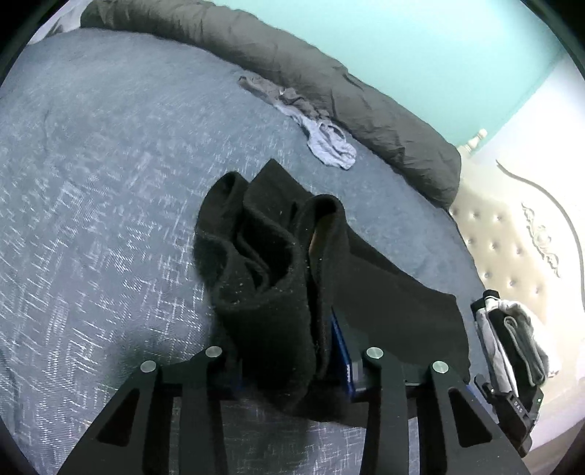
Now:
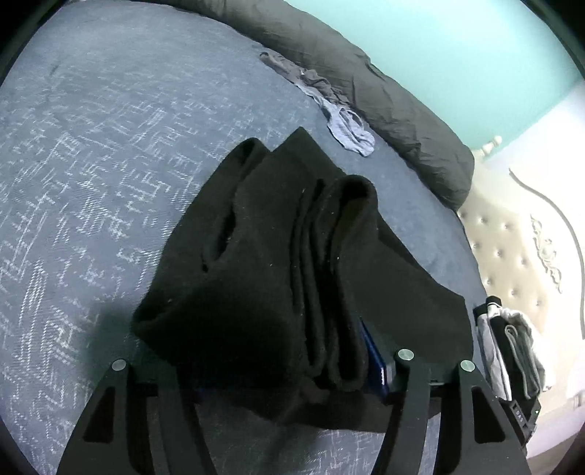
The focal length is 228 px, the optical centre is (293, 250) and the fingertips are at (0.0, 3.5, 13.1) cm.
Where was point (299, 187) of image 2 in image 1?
[277, 209]
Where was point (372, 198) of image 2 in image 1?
[340, 213]
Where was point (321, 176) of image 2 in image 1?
[294, 198]
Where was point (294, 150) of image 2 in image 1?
[271, 177]
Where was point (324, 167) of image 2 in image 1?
[295, 190]
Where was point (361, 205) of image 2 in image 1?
[330, 221]
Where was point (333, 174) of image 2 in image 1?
[303, 196]
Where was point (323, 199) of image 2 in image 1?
[297, 219]
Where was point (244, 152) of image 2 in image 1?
[227, 184]
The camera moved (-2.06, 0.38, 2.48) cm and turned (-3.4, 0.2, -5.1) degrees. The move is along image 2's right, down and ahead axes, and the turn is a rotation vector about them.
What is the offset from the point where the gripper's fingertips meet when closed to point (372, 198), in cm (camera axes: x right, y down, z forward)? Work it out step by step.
In image 1: (340, 213)
Lens distortion: too large to triangulate
Estimated depth ≈ 13.6 cm
Right of the camera ≈ 5.0 cm
Down from the camera ≈ -3.3 cm
From the fingertips = (right, down, depth) − fingertips = (5.0, -3.3, 13.6) − (0.0, 3.5, 13.1) = (5.0, -6.8, 0.5) cm
If I closed now, would that point be between the fingertips? no
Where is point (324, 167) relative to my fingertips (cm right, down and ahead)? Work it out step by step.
In image 1: (295, 190)
Lens distortion: too large to triangulate
Estimated depth ≈ 16.4 cm
Right of the camera ≈ 2.4 cm
Down from the camera ≈ -6.4 cm
From the fingertips = (right, down, depth) − fingertips = (2.4, -6.4, 16.4) − (0.0, 3.5, 13.1) = (2.4, -9.9, 3.3) cm
If I closed now, would that point be between the fingertips? no
